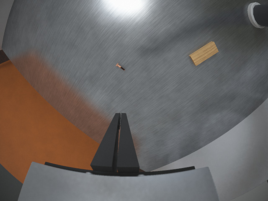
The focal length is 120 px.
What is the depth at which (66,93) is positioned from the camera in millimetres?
443

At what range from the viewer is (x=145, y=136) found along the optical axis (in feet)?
1.642

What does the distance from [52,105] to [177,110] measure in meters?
0.542

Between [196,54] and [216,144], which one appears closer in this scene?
[196,54]

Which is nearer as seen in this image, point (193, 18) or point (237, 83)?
point (193, 18)

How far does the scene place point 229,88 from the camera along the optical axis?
0.343 metres

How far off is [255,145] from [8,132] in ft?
3.425

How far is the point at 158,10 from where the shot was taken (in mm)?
267

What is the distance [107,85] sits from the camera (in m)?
0.404

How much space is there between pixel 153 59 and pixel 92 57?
0.626 feet

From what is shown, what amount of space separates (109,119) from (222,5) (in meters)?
0.562

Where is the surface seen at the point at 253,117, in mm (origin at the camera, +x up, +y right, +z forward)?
(-71, 517, 350)

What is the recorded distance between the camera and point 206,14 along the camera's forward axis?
0.245 meters

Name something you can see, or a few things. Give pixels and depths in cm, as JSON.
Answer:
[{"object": "bolt", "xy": [120, 66], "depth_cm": 35.8}, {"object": "block", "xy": [204, 53], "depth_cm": 29.1}]

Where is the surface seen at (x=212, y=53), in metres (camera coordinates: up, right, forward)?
(0.134, 0.222, 0.286)

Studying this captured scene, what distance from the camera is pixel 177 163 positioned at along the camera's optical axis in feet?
1.802

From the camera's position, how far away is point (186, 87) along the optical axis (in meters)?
0.369
